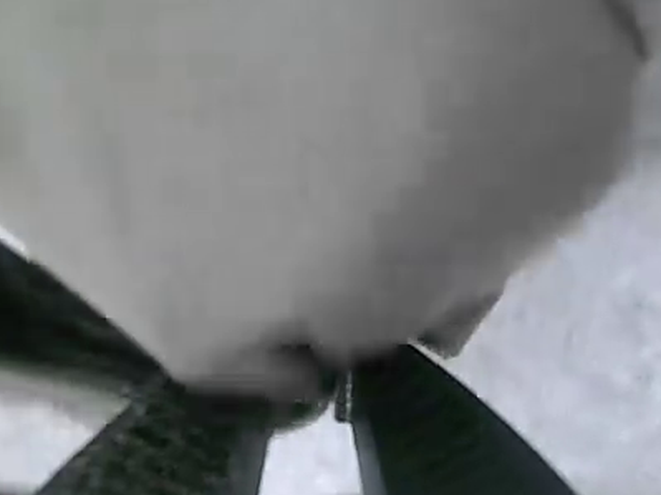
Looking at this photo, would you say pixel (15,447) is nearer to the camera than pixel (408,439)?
No.
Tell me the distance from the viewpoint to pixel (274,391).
Depth: 11.3cm.
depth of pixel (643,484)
Looks like 23.1cm.
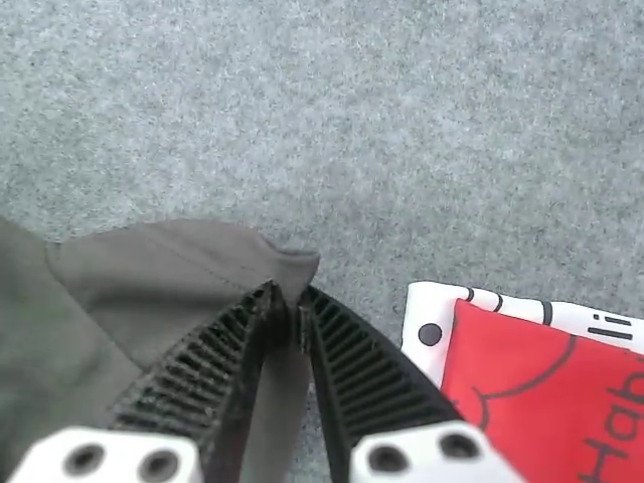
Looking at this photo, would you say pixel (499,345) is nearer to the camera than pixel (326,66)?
Yes.
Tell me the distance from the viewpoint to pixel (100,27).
Depth: 21.1cm.
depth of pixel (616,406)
Looks like 17.6cm.
